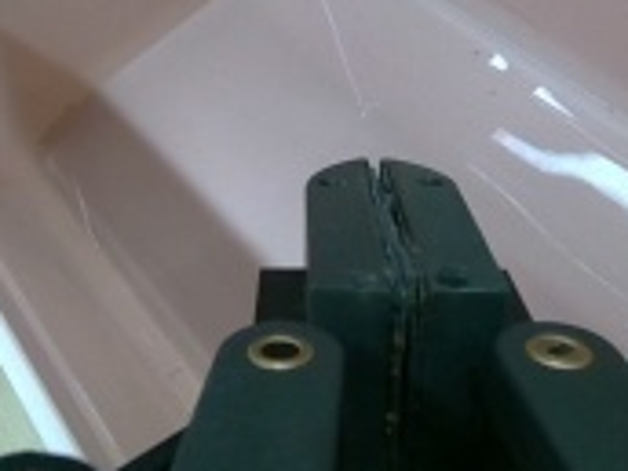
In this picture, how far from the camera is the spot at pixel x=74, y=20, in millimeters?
262mm.

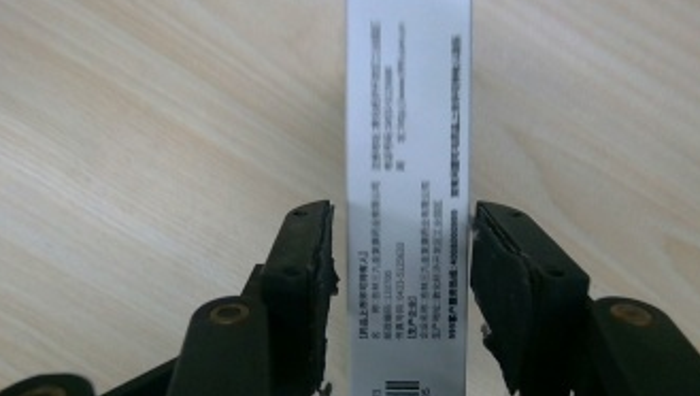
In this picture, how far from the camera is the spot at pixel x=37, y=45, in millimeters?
198mm.

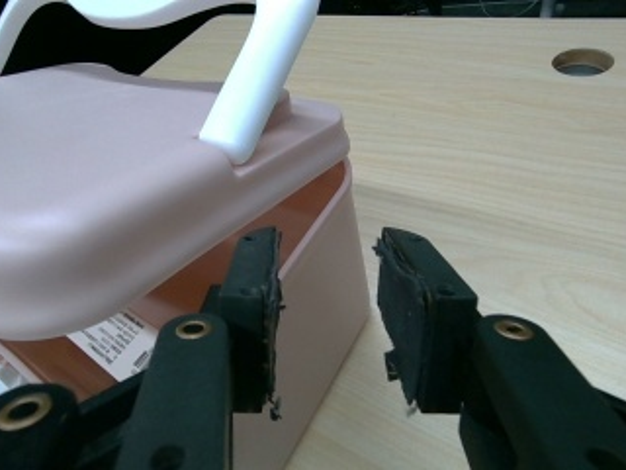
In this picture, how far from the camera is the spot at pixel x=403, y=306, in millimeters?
85mm.

